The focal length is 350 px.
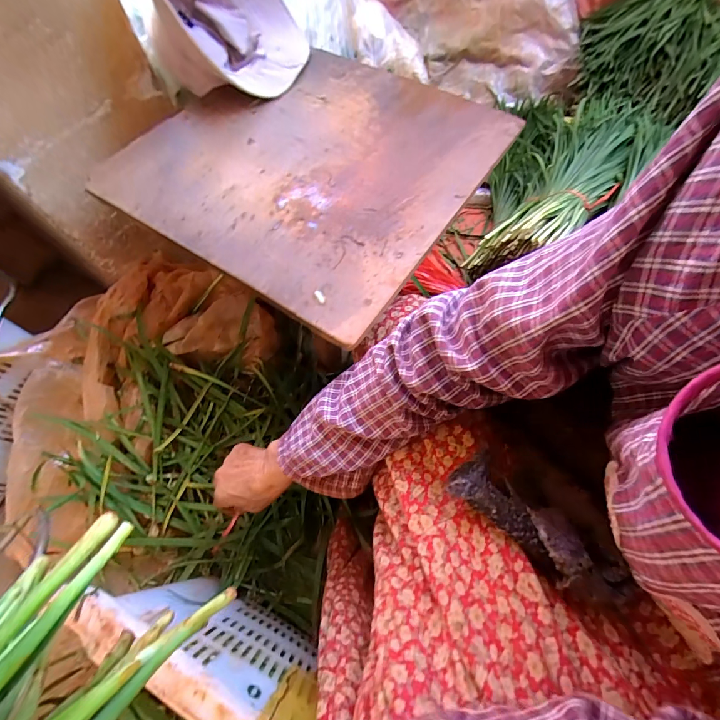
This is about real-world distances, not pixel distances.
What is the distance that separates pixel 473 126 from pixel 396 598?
579 mm

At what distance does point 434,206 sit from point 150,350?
51.4 cm

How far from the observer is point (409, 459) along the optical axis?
13.24 inches

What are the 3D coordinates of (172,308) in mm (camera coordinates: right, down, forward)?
(-343, -93, 646)

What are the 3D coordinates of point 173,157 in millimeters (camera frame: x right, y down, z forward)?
(-259, -281, 489)

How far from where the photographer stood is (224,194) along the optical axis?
44.9 cm

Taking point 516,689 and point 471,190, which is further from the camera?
point 471,190

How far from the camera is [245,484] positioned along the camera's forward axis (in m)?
0.413

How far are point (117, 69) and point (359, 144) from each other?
0.393 metres

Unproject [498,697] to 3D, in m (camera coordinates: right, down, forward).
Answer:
(0.078, 0.189, 0.198)

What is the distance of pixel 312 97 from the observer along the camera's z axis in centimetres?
57.3

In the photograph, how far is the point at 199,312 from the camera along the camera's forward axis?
2.226 ft

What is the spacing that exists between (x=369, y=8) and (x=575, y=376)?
1148 millimetres

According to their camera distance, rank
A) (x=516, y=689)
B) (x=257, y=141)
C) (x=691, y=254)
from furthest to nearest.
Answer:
(x=257, y=141), (x=516, y=689), (x=691, y=254)

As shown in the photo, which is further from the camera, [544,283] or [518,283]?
[518,283]

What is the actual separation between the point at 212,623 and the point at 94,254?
0.626 m

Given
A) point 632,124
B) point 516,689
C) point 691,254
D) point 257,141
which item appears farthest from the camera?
point 632,124

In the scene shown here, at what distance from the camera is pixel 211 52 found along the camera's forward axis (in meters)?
0.688

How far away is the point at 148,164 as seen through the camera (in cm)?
48.4

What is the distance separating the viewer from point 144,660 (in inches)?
6.31

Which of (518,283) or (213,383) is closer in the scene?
(518,283)

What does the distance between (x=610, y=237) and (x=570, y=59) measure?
1.089 metres

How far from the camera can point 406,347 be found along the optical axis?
0.305 m
